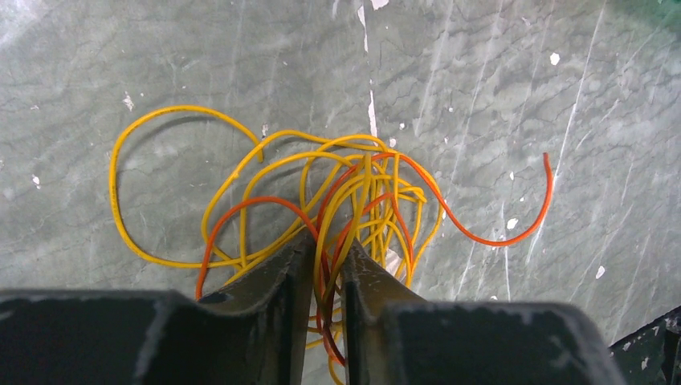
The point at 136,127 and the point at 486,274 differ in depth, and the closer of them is the point at 136,127.
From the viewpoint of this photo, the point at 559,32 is 18.8 cm away.
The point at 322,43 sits 13.9 cm from the camera.
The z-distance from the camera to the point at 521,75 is 18.3 cm.
